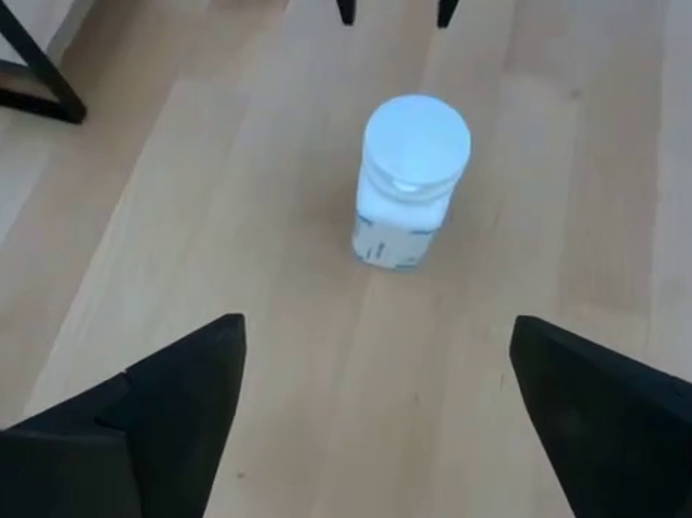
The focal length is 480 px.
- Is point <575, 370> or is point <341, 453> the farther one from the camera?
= point <341, 453>
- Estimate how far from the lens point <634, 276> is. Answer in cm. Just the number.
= 25.1
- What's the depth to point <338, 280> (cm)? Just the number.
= 24.5
